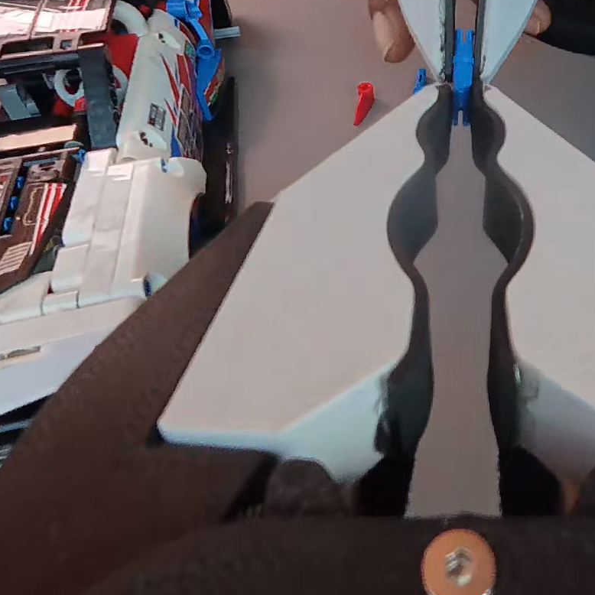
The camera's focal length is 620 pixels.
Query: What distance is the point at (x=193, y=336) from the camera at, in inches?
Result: 3.3 inches
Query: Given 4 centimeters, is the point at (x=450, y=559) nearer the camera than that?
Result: no
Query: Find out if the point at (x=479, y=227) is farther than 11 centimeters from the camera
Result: yes
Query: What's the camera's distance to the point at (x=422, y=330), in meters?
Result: 0.078 meters
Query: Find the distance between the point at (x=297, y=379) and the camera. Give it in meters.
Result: 0.076 meters
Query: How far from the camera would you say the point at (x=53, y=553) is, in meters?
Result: 0.069 meters
